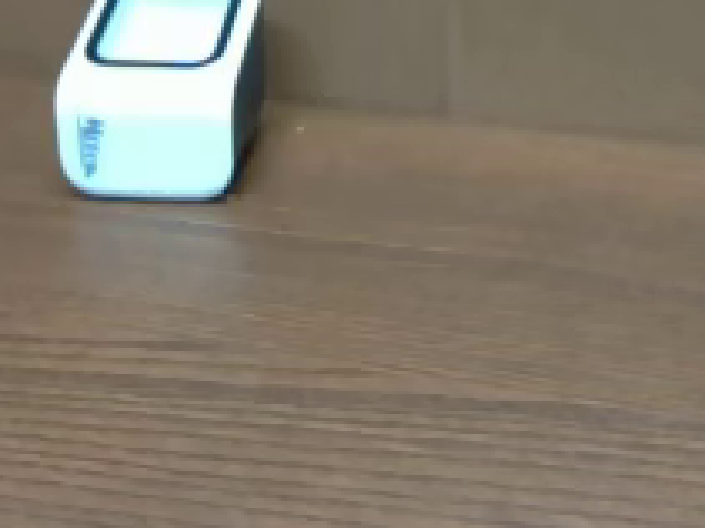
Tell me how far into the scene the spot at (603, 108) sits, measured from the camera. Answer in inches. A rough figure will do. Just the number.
24
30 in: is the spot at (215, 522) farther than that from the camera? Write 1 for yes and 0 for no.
0
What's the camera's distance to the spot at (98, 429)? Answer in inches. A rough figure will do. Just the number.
16
